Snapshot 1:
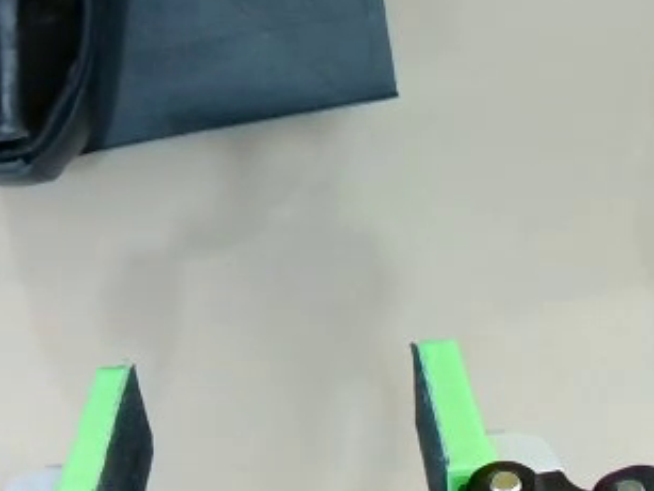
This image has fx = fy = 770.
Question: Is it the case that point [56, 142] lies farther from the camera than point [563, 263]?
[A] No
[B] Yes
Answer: [A]

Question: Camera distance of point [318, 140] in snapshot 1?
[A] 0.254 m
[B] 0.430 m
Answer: [B]

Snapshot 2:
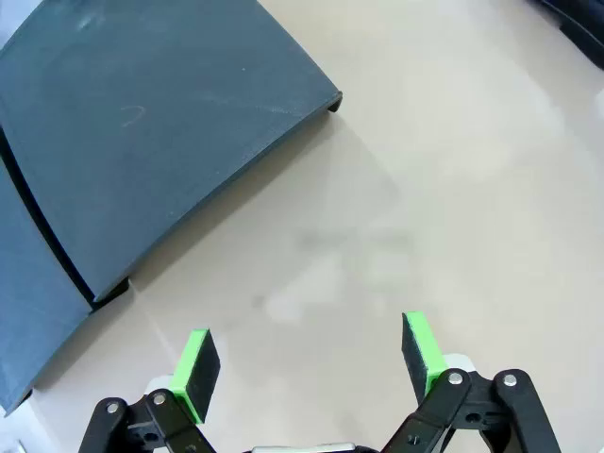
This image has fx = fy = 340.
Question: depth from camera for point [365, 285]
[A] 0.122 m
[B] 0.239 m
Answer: [B]

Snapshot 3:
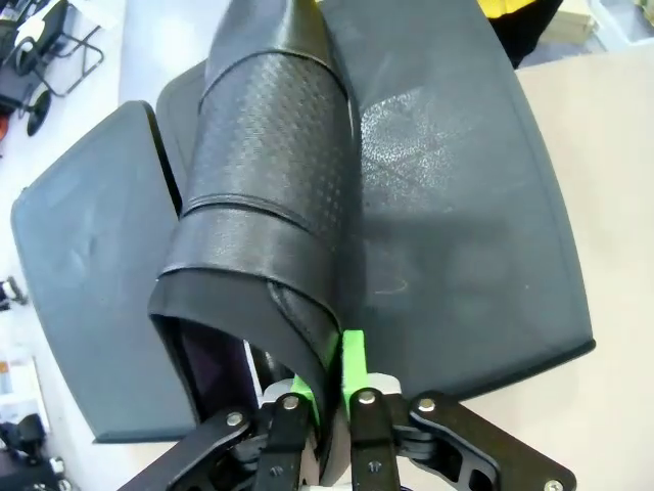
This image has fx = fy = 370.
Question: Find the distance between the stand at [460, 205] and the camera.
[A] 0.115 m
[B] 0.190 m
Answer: [B]

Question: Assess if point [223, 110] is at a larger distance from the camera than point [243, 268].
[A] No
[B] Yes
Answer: [B]

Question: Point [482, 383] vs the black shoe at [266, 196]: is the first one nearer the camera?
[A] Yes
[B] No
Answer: [B]

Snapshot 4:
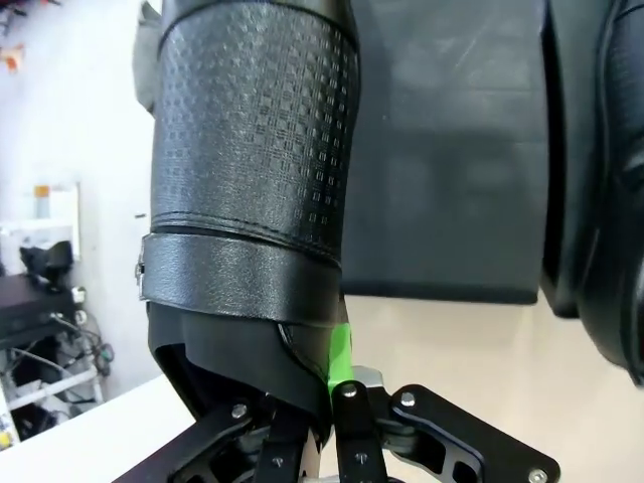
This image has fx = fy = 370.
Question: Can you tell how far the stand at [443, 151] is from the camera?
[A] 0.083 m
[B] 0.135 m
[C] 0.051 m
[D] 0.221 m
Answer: [D]

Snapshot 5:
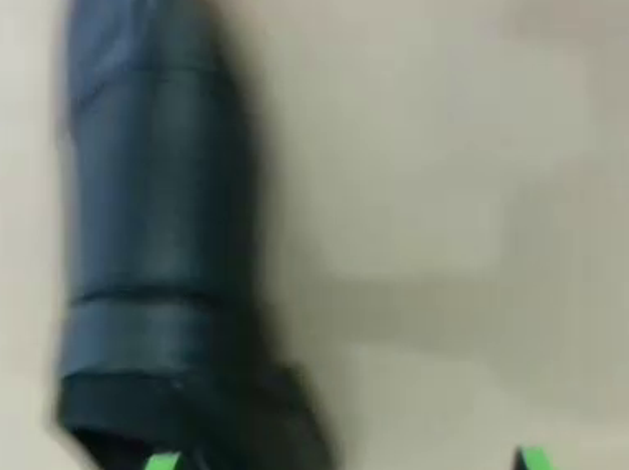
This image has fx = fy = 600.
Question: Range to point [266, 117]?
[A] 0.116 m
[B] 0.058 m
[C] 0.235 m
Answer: [C]

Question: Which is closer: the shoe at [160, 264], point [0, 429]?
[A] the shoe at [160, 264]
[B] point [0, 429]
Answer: [A]

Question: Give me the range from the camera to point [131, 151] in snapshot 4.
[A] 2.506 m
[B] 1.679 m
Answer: [B]

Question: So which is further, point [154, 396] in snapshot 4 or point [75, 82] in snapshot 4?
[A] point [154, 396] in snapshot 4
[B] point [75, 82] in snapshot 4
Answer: [B]

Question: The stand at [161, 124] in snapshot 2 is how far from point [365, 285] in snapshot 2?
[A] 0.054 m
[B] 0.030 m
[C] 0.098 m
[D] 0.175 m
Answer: [D]

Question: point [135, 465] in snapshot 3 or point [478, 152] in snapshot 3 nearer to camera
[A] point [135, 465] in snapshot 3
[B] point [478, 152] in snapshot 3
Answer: [B]

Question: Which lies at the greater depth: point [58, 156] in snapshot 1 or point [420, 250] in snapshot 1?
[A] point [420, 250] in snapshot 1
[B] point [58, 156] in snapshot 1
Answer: [A]

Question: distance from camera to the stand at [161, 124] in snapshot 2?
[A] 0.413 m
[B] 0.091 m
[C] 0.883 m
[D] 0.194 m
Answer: [D]

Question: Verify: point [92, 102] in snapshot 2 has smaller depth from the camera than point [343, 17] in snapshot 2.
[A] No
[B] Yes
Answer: [B]

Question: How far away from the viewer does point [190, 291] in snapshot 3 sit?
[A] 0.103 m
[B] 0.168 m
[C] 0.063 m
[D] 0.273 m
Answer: [A]

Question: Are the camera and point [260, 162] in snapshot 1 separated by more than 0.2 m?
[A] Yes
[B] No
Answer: [A]

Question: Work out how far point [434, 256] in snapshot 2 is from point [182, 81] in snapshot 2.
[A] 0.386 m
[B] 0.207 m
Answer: [B]

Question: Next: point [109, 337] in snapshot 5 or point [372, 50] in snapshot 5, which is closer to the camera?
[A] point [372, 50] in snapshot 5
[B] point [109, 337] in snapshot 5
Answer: [B]

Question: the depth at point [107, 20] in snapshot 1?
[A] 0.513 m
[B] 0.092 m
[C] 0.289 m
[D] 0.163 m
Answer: [C]

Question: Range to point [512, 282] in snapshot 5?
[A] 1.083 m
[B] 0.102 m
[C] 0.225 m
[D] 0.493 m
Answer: [C]

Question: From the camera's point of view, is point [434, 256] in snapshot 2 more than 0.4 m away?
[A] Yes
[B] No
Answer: [B]

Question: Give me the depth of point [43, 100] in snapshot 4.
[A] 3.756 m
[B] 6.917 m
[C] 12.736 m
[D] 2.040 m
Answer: [D]

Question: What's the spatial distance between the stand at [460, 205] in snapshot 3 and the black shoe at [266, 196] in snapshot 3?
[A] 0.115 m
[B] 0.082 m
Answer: [A]

